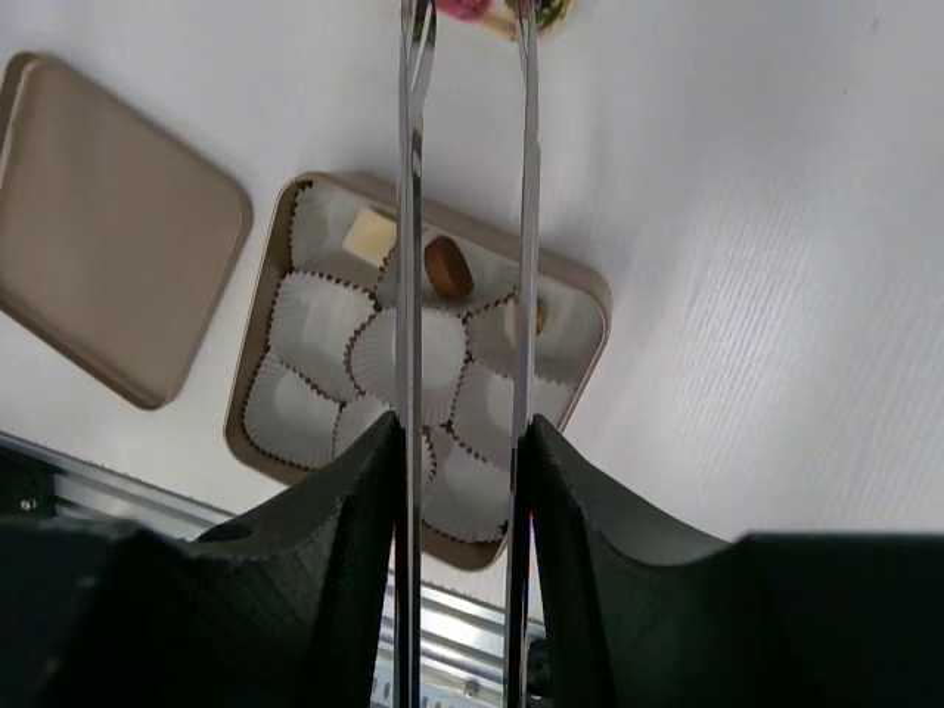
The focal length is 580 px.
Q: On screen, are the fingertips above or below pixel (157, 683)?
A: above
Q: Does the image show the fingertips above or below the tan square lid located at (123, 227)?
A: below
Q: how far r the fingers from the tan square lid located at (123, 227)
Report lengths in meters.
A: 0.353
